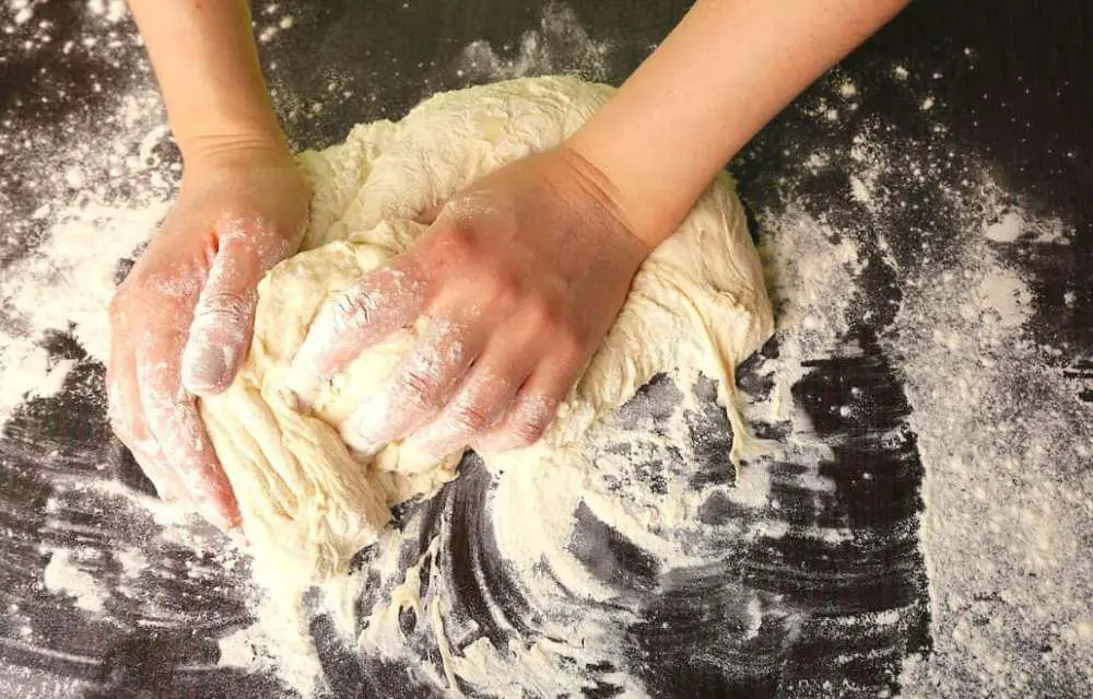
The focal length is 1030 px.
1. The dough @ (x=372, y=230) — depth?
0.429 m
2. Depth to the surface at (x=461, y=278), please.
0.398 m
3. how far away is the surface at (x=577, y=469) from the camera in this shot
0.448 m
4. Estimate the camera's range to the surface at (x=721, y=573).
0.440 m
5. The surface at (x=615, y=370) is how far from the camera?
0.443 m
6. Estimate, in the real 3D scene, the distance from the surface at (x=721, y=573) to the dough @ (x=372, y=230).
0.208 m
